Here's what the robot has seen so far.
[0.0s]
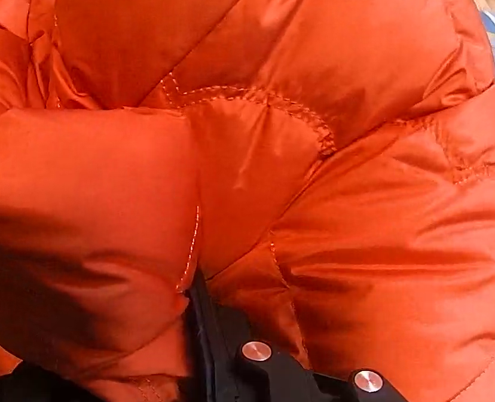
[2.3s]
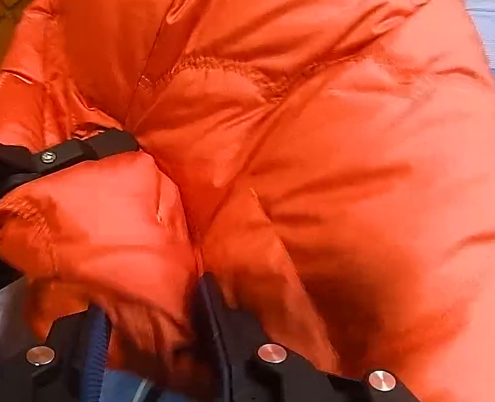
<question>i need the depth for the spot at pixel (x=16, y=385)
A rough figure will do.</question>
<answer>Approximately 2 in.</answer>
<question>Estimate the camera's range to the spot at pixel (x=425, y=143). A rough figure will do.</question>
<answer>Somewhere near 4 in.</answer>
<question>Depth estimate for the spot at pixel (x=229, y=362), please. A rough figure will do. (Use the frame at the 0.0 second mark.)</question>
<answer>3 in, roughly.</answer>
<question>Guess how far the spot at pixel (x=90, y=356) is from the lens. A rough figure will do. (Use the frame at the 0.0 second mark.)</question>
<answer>The depth is 3 in.</answer>
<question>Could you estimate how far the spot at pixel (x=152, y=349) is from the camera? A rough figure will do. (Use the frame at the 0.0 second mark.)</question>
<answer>It's roughly 3 in from the lens.</answer>
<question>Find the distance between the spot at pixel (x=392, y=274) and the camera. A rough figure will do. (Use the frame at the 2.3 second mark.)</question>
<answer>4 in.</answer>
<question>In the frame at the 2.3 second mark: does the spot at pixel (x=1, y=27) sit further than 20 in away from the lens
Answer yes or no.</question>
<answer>Yes</answer>
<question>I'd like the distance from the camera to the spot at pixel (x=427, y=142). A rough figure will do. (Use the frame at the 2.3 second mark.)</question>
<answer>The camera is 4 in from the spot at pixel (x=427, y=142).</answer>
